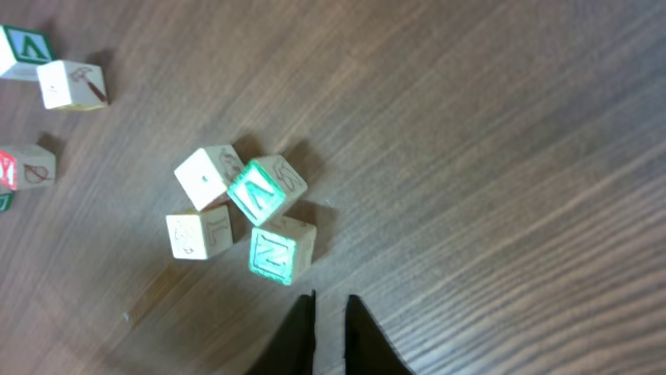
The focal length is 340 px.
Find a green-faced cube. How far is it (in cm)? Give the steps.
Location: (26, 52)
Edges: (27, 29), (27, 79)
Apparent span = 79 − 29 = 50 px
Actual span ≈ 3.9 cm
Depth = focal length × actual span ÷ apparent span = 340 × 3.9 ÷ 50 = 26.5 cm
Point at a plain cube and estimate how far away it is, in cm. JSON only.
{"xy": [73, 86], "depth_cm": 23.9}
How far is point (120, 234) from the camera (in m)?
0.287
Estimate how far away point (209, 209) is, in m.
0.221
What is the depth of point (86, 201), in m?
0.296
